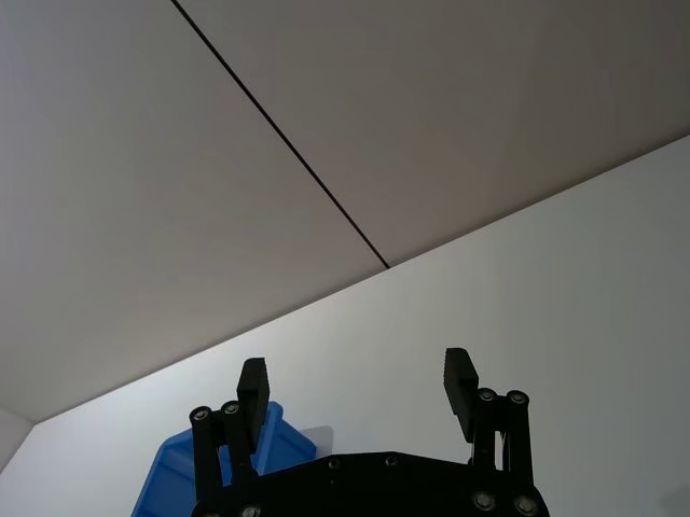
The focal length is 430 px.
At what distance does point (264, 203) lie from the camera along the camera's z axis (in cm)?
54.7

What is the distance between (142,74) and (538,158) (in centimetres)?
44.1

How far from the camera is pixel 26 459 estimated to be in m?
0.883

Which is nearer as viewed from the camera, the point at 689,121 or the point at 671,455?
the point at 671,455

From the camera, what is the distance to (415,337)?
0.465 m

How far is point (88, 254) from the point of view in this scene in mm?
642

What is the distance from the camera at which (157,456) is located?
468 millimetres

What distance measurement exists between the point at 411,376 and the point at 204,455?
0.325 m

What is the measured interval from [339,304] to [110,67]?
39.0 centimetres

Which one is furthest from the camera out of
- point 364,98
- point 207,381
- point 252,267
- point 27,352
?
point 27,352

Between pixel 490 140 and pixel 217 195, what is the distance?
1.103 feet

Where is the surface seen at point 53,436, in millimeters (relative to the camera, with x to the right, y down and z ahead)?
(-607, 373, 882)

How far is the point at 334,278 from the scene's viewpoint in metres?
0.621

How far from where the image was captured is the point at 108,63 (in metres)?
0.447

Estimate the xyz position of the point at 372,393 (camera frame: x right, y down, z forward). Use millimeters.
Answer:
(31, 142, 445)

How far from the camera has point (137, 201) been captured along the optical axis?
0.566m

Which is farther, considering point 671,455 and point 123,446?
point 123,446

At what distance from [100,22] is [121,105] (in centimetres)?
8.5

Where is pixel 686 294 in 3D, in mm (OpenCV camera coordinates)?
(265, 27, 325)

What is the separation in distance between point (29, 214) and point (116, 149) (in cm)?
20.4

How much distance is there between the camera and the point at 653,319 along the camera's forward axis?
0.326 metres

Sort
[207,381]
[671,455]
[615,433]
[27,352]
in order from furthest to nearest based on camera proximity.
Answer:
[27,352] → [207,381] → [615,433] → [671,455]

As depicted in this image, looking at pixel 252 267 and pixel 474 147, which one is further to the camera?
pixel 252 267
